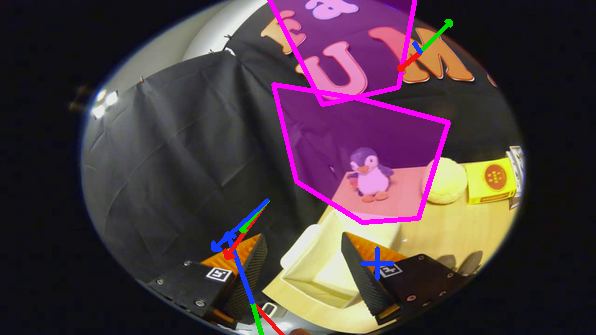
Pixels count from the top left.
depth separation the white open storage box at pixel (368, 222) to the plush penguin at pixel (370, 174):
163 millimetres
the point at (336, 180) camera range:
1079 millimetres
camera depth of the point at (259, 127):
839 millimetres
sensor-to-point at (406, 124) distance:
511 millimetres
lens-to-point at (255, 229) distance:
779 millimetres
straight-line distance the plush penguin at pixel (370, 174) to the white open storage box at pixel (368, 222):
227 millimetres
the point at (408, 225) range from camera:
374 millimetres
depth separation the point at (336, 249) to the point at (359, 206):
159 millimetres
